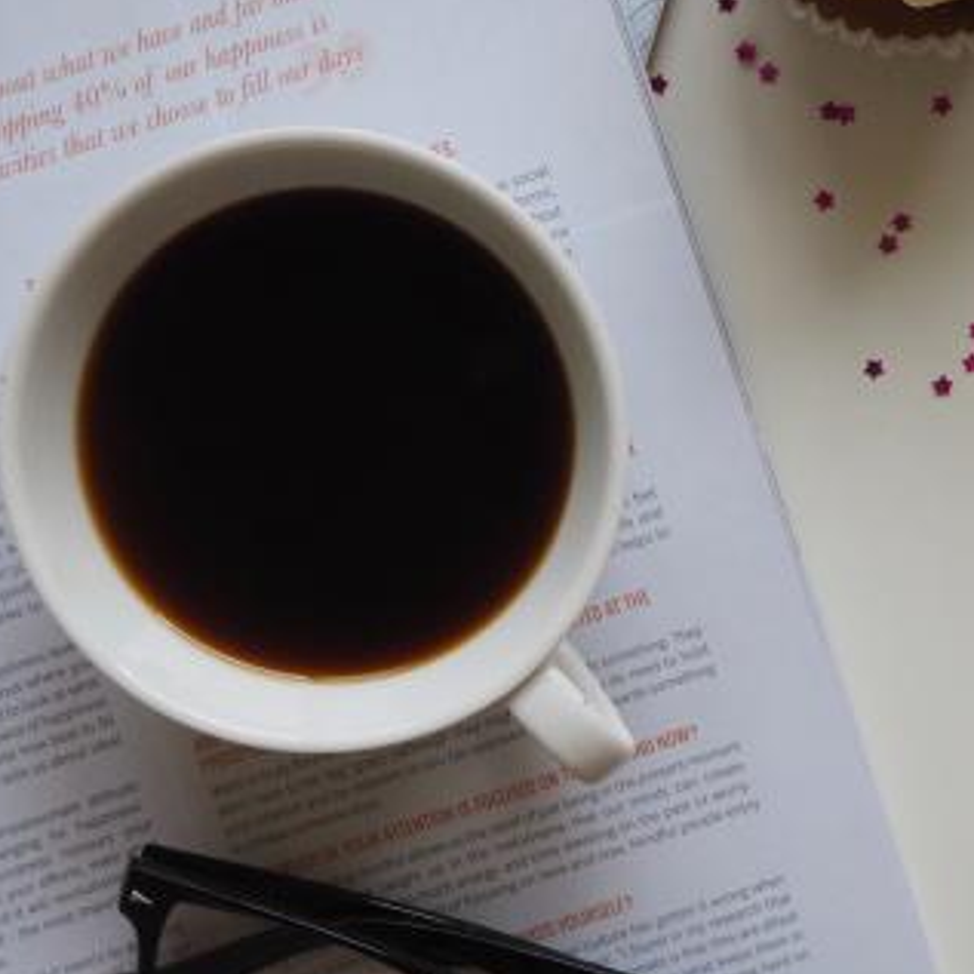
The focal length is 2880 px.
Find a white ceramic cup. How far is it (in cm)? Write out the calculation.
Location: (259, 692)
Edge pixels: (75, 244), (609, 766)
Size in the image = sqrt((609 - 75)^2 + (766 - 244)^2) = 747 px
Physical size: about 12.3 cm
Depth = focal length * physical size / size in the image = 2880 * 12.3 / 747 = 47.4 cm
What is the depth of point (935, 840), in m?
0.531
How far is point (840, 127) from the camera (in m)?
0.525
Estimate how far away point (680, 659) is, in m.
0.519
